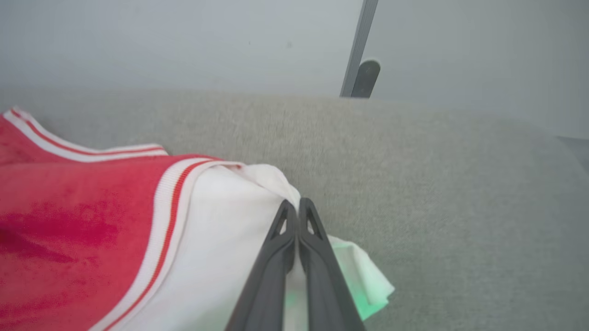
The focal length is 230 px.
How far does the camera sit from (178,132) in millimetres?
220

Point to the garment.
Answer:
(138, 220)

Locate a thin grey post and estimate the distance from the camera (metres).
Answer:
(359, 51), 0.396 metres

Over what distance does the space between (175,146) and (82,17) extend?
272mm

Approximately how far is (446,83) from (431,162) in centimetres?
33.0

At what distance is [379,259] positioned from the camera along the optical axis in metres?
0.167

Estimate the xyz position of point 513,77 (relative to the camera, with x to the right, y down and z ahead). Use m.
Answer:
(0.439, -0.175, 0.434)

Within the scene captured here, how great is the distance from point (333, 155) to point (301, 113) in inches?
2.42

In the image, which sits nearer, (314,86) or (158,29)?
(158,29)

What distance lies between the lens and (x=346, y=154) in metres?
0.215

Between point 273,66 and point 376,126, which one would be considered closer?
point 376,126

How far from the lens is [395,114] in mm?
255

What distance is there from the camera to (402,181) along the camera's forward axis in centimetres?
20.5

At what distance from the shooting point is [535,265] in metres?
0.177

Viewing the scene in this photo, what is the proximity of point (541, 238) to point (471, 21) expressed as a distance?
350 millimetres

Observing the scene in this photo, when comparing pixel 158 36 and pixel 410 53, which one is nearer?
pixel 158 36

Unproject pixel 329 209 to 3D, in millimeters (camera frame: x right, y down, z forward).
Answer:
(29, 36, 183)

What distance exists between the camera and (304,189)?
0.190 meters

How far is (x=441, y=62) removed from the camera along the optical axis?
16.33 inches
